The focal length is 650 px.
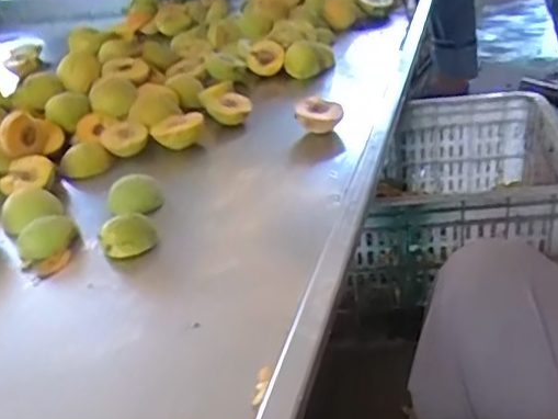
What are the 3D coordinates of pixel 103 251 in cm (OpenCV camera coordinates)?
(-16.7, 4.0, 62.6)

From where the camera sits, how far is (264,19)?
115.2 centimetres

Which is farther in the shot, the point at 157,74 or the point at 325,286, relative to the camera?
the point at 157,74

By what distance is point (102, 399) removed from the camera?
0.466 m

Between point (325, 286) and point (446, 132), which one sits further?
point (446, 132)

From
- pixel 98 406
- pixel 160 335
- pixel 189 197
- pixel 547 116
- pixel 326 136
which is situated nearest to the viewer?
pixel 98 406

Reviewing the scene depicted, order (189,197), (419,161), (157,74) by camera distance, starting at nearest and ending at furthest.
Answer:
(189,197) → (157,74) → (419,161)

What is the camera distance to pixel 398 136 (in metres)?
1.185

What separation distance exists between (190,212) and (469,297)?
0.329 metres

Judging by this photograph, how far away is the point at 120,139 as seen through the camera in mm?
821

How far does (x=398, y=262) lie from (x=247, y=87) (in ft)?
1.264

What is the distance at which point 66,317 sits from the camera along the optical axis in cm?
55.3

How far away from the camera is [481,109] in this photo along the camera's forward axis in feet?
3.601

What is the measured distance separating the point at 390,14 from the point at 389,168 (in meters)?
0.306

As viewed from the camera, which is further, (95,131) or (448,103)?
(448,103)

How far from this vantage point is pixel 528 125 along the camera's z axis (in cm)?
110.7

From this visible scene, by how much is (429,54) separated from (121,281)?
1.275 meters

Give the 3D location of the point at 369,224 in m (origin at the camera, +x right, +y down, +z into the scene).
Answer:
(0.128, 0.021, 0.909)

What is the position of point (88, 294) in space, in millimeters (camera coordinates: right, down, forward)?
(-166, 74, 574)

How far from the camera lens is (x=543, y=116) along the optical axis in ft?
3.568

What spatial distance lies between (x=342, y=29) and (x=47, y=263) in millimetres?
895

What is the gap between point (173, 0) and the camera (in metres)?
1.360

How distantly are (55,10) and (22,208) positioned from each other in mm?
1066
